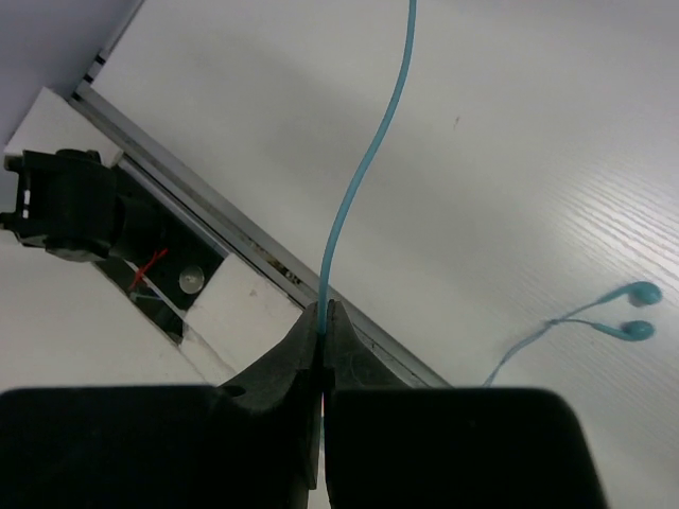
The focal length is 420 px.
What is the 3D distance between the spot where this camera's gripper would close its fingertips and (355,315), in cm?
22.8

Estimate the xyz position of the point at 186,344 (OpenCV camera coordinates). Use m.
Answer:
(-0.160, 0.089, 0.430)

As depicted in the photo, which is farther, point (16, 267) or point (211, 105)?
point (16, 267)

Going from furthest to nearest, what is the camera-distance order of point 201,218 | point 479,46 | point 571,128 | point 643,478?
point 201,218, point 479,46, point 571,128, point 643,478

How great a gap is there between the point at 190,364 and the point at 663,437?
0.401 meters

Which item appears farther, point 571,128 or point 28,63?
point 28,63

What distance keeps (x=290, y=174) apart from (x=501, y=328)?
24.0 centimetres

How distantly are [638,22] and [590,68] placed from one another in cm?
4.8

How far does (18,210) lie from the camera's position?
315mm

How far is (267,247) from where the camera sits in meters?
0.413

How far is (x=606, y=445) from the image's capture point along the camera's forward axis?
300 mm

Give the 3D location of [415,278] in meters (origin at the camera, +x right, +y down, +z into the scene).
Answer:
(0.063, 0.018, 0.362)

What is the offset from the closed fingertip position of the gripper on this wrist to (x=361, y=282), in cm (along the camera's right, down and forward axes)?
(2.3, 0.3, 22.8)

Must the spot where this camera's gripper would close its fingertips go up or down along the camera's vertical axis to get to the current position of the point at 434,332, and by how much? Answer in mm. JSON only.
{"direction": "down", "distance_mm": 43}

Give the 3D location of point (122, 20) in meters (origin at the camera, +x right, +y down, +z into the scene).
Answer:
(-0.289, -0.312, 0.546)

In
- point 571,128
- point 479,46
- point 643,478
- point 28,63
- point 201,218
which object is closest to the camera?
point 643,478

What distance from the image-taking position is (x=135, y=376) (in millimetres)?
441

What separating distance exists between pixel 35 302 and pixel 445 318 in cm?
48.5

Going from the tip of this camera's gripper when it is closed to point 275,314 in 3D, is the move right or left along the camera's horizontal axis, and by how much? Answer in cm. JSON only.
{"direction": "left", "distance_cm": 5.7}

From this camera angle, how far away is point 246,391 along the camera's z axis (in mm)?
72

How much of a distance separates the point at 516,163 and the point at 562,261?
88mm

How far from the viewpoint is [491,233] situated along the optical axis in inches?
13.65

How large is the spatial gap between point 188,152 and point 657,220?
17.28 inches

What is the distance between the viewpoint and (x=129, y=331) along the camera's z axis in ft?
1.483

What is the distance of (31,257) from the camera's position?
0.518m

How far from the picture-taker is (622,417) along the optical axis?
0.299 m

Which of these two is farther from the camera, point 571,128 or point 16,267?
point 16,267
